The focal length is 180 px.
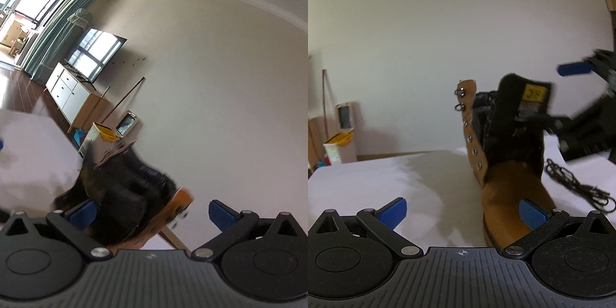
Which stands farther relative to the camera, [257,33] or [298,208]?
[257,33]

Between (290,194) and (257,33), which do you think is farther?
(257,33)

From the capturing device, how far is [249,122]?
1.318 metres

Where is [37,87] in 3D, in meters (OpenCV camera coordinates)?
(-1.970, -1.153, 2.343)

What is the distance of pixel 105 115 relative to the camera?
197.2 centimetres

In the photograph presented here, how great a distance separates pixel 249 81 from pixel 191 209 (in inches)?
50.65

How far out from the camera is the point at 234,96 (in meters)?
1.391

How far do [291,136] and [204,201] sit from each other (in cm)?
95.3

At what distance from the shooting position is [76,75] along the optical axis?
2.057 m

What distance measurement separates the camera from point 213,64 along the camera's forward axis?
4.915 feet

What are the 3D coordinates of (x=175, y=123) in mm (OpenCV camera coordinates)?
(195, -286, 1616)

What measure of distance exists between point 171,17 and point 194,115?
1462 mm

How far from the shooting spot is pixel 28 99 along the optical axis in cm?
185.7

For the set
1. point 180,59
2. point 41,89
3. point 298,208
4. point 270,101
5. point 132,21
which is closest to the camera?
point 298,208

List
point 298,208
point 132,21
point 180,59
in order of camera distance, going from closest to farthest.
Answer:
1. point 298,208
2. point 180,59
3. point 132,21

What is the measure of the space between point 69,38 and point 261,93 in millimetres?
2984

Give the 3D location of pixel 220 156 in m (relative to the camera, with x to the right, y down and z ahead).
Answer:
(0.555, 0.016, 1.409)

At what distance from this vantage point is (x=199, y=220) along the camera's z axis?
4.689ft

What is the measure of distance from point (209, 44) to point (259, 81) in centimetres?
67.0

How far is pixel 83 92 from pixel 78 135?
1.669ft

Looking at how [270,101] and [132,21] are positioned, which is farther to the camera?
[132,21]

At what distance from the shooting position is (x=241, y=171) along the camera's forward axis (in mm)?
1314

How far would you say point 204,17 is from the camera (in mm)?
1577
